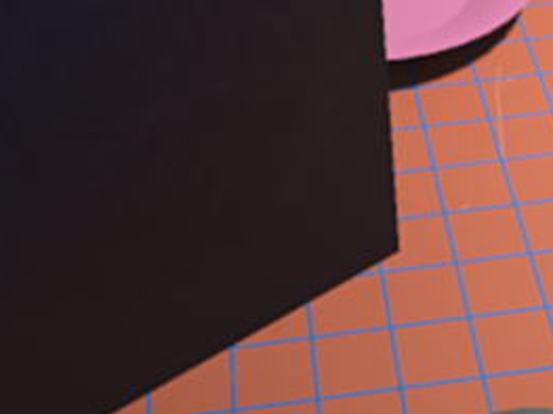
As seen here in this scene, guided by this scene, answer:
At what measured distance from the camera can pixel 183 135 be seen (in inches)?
17.53

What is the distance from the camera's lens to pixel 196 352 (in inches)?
20.13

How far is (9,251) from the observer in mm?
429

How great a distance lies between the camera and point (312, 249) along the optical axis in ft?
1.701

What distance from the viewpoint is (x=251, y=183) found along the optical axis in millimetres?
477

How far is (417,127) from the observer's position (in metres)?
0.625

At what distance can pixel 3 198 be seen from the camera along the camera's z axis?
416mm

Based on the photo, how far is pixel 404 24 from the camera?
693 mm

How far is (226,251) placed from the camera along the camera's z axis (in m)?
0.489
